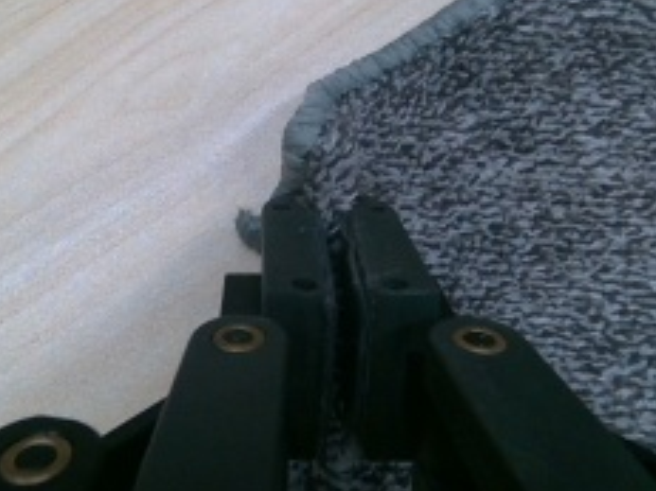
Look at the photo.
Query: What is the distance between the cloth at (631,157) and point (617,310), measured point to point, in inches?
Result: 1.0 inches
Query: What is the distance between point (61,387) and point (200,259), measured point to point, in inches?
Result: 1.3 inches
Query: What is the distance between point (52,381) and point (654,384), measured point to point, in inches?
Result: 3.9 inches
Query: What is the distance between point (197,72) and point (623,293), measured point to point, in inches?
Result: 3.5 inches
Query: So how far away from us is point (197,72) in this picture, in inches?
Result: 4.9 inches
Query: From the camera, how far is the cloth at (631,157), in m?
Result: 0.106 meters
